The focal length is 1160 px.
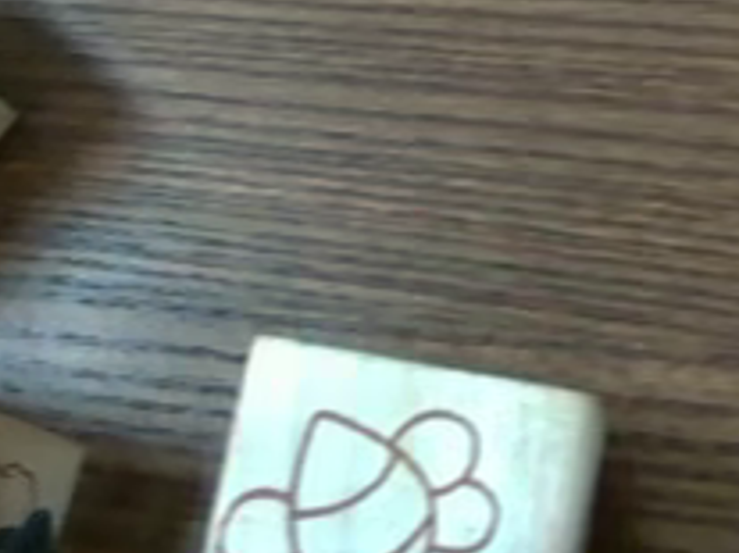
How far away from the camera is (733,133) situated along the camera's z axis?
12.8 centimetres

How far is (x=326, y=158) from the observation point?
139 mm

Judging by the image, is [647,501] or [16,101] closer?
[647,501]

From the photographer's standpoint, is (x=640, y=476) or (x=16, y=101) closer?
(x=640, y=476)

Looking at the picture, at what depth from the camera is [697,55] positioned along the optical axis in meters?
0.131

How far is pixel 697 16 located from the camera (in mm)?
132

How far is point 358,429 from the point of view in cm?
10.0

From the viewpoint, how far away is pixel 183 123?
0.473ft

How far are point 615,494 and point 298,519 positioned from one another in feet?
0.132

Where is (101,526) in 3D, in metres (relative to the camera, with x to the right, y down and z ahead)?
(-0.030, 0.028, 0.136)

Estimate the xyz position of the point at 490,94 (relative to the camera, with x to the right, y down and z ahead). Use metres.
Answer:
(0.015, -0.022, 0.136)

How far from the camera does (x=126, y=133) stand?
14.6 centimetres

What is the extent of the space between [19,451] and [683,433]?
0.230 feet

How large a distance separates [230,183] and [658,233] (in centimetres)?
5.1

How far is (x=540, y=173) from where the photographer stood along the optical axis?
132 mm

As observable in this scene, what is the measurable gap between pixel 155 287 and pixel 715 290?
0.213 ft

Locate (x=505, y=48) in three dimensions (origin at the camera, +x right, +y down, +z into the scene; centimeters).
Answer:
(1.6, -2.7, 13.7)

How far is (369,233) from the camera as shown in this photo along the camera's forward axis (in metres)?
0.136

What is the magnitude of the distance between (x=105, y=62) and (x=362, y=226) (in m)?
0.042

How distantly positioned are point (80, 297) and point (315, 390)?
0.051m
